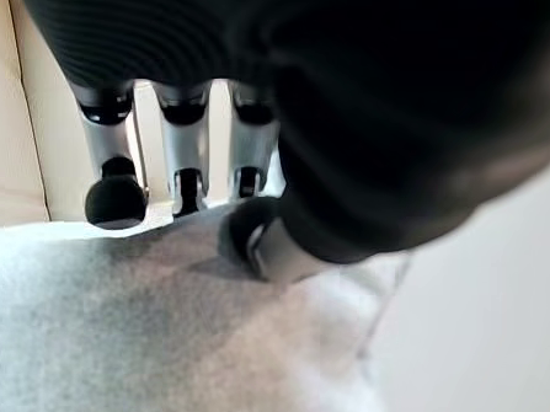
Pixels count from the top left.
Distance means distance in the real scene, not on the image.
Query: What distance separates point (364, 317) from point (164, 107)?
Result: Roughly 0.097 metres.
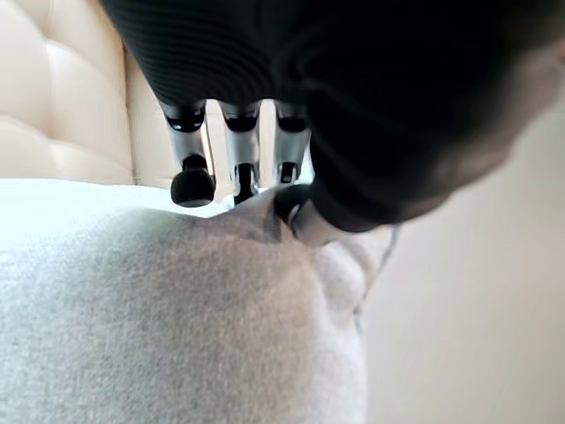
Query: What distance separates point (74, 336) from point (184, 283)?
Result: Roughly 0.039 metres.
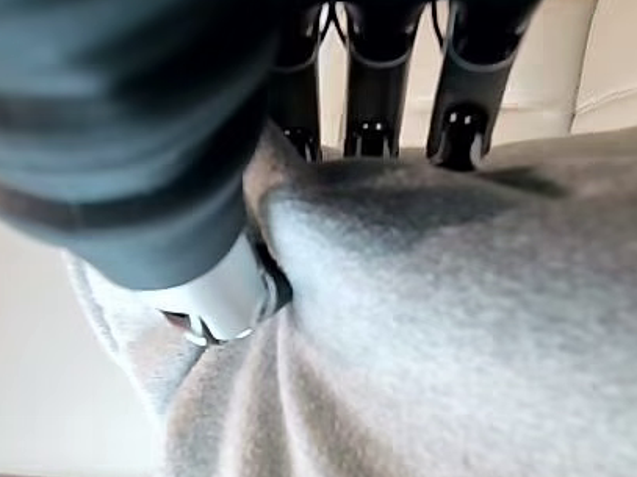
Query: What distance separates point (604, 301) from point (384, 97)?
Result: Roughly 0.077 metres.
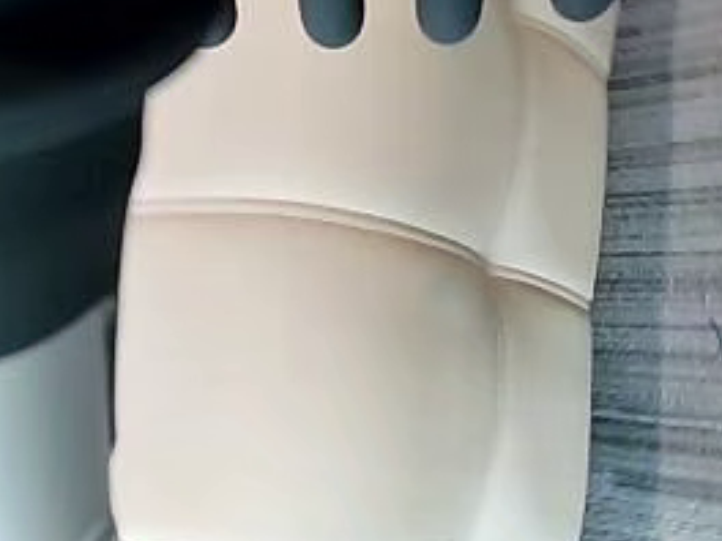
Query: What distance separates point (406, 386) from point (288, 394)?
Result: Roughly 0.060 metres.
